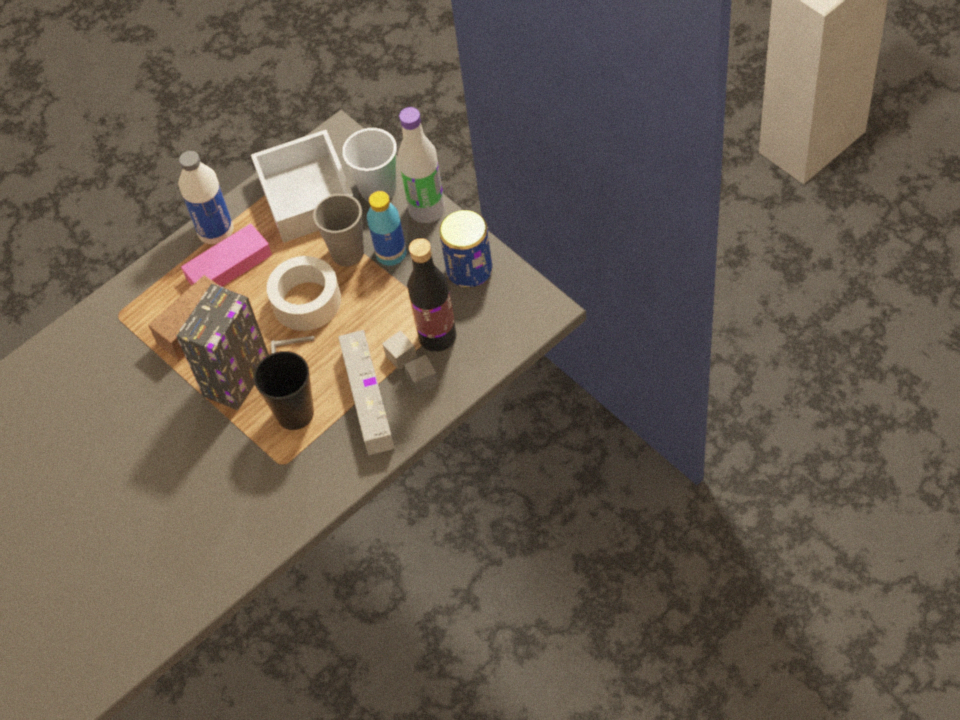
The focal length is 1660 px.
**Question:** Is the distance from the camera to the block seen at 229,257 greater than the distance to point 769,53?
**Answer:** No

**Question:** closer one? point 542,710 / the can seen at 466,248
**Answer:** The can seen at 466,248

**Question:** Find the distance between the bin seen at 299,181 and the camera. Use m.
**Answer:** 2.74 m

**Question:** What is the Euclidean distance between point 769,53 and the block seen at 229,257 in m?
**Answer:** 1.48 m

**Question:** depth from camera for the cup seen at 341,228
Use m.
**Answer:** 2.64 m

